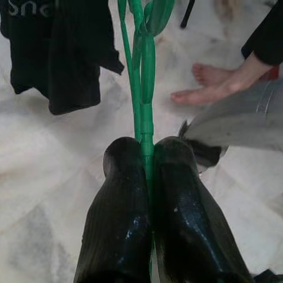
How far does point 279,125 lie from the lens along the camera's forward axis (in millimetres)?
283

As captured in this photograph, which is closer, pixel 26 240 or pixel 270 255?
pixel 26 240

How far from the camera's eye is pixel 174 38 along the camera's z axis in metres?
0.953

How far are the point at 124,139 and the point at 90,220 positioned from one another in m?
0.033

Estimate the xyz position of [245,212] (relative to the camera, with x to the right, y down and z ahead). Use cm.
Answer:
(37.1, 25.4, 86.2)

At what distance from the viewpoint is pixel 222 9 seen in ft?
3.469

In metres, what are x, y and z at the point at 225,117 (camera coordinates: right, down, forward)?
(0.120, -0.035, 0.345)

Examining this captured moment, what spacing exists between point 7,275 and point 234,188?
2.547ft

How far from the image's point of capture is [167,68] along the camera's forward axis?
913mm

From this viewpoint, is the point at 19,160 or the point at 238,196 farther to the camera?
the point at 238,196

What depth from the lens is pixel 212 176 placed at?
857mm

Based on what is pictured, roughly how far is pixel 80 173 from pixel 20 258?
298 millimetres

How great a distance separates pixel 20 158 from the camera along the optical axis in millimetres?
703

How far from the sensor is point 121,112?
0.834m

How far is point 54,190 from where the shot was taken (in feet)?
2.366

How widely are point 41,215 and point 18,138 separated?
0.249 metres

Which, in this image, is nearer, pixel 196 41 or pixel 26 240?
pixel 26 240
